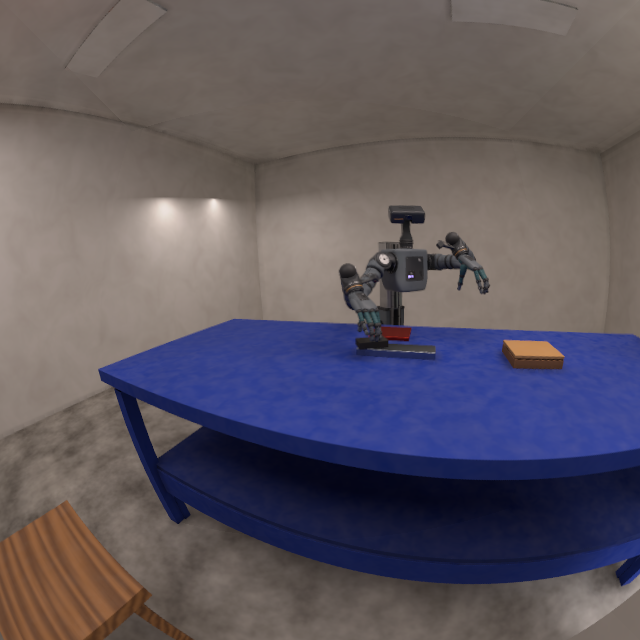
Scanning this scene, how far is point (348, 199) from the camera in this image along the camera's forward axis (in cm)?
424.6

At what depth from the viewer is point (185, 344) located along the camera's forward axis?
113.0 centimetres

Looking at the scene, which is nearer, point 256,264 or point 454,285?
point 454,285

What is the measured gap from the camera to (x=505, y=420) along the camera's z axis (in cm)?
45.9

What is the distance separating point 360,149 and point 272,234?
2181 millimetres

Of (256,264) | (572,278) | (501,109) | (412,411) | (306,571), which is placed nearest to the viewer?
(412,411)

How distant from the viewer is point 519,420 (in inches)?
17.60

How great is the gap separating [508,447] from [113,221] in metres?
3.546

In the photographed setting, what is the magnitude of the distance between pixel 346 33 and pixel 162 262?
10.578 feet

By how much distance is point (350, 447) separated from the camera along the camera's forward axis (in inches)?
17.99

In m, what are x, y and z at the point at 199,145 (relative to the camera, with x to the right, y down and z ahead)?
(-1.823, -2.641, 3.373)

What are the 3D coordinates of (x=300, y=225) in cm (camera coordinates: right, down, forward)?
(-33.9, -164.5, 465.8)

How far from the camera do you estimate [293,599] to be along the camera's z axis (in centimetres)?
65.7

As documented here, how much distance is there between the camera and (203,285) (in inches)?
151.23

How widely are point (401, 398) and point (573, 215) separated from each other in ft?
15.664

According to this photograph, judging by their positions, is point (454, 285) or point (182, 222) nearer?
point (182, 222)

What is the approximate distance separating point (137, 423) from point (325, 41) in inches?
114.83

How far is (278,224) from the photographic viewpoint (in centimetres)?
480.8

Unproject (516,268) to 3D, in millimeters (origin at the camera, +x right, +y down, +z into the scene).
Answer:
(3004, -787, 3481)

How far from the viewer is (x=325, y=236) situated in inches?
178.67

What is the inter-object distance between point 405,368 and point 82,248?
10.149 feet

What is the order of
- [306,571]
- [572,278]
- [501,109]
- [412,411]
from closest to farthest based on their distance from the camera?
[412,411] < [306,571] < [501,109] < [572,278]

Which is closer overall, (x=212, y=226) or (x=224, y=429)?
(x=224, y=429)
